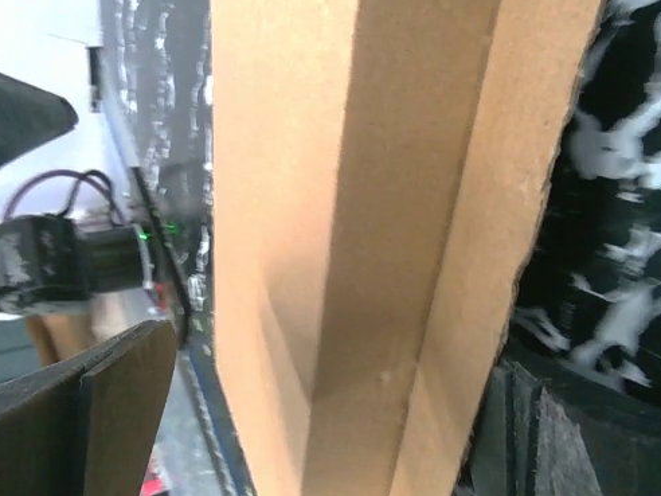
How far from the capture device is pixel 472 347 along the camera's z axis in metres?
0.113

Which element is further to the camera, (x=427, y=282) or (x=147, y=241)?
(x=147, y=241)

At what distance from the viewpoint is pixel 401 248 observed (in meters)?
0.116

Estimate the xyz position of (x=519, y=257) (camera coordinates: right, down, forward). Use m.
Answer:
(0.035, 0.002, 0.098)

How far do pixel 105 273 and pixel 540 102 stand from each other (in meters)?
0.466

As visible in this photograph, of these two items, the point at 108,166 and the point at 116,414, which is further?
the point at 108,166

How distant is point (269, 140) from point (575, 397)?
99 mm

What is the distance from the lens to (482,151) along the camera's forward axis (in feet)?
0.340

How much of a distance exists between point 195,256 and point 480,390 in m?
0.322

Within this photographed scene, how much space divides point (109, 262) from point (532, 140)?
0.461 metres

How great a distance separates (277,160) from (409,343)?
0.191 ft

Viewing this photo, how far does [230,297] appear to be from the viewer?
217mm

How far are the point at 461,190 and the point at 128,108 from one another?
50.8 cm

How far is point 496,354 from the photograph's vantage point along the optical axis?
0.107 metres

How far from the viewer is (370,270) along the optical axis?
11.7 cm

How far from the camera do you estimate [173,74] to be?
37.7 centimetres

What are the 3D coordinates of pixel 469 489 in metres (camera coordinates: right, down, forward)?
(0.044, 0.076, 0.162)

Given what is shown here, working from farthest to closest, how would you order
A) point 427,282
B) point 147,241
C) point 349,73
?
point 147,241, point 427,282, point 349,73

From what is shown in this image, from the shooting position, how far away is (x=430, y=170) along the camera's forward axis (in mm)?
108

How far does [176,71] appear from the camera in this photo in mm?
369

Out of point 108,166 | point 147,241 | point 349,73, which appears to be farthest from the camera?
point 108,166

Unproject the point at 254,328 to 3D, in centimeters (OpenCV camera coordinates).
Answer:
(-2.6, 2.8, 18.1)

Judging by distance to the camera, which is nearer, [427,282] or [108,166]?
[427,282]
